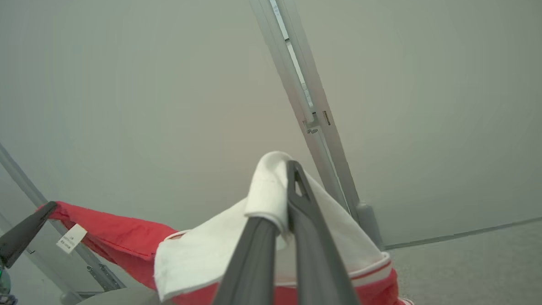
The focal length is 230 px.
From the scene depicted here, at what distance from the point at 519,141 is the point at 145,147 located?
0.878 meters

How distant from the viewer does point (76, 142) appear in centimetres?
67.2

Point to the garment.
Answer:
[201, 253]

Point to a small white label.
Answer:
[71, 237]

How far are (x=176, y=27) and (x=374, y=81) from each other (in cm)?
43.8

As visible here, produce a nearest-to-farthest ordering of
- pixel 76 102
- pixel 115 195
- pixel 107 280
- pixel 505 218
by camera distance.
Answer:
pixel 505 218 → pixel 76 102 → pixel 115 195 → pixel 107 280

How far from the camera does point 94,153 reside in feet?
2.205

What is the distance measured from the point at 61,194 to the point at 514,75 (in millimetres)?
1292

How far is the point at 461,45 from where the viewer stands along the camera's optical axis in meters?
0.391

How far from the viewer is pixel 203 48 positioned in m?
0.492

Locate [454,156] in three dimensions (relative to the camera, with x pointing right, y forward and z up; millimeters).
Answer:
(397, 466, -10)

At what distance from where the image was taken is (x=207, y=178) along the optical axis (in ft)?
2.033

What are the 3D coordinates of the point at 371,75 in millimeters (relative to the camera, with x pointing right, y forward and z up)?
(203, 448, 156)

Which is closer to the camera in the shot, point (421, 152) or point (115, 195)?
point (421, 152)

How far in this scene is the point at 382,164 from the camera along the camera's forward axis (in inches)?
20.10

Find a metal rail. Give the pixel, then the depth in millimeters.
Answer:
(301, 96), 490 millimeters

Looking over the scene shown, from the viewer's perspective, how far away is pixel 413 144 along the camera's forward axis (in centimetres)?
47.7

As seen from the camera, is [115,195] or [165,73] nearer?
[165,73]

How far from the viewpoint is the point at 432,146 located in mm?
470

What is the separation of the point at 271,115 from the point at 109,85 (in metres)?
0.429
